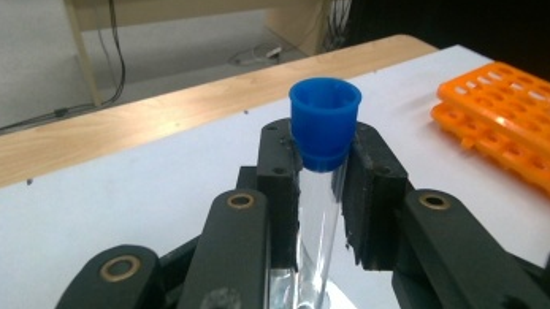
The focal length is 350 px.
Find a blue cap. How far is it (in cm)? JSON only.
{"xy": [316, 140], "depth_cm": 9.2}
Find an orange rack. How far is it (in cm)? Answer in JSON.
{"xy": [496, 111], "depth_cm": 31.9}
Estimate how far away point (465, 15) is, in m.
1.123
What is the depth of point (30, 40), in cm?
196.3
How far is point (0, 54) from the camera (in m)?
1.810
